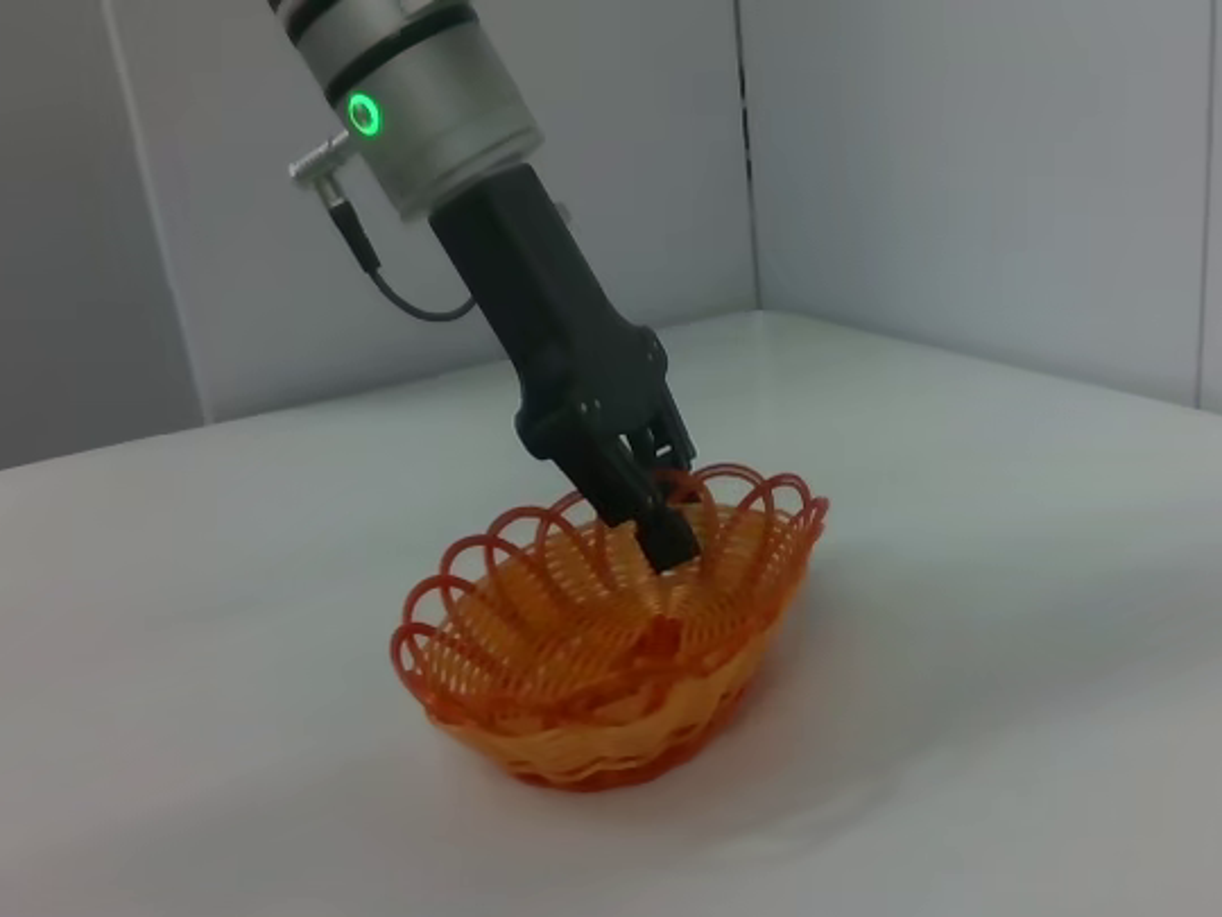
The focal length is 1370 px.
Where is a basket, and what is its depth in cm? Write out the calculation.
Location: (589, 669)
Edges: (404, 680), (787, 602)
Apparent size = √((787 - 404)² + (680 - 602)²) = 391 px
Real size ≈ 11.7 cm
Depth = focal length × real size / apparent size = 1370 × 11.7 / 391 = 41.0 cm
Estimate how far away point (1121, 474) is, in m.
0.58
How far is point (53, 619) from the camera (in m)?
0.56
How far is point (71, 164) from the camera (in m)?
1.00
